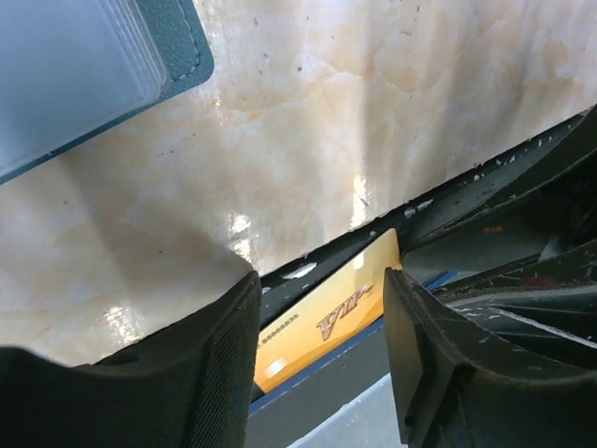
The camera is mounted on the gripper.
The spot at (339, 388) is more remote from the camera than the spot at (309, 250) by 58 mm.
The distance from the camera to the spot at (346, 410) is 242 mm.
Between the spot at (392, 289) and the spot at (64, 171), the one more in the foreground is the spot at (64, 171).
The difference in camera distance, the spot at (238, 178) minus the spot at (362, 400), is -123 mm.
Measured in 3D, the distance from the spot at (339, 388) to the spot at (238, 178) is 143 mm.
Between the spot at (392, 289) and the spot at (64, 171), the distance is 93 mm.
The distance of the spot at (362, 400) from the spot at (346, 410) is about 13 mm.
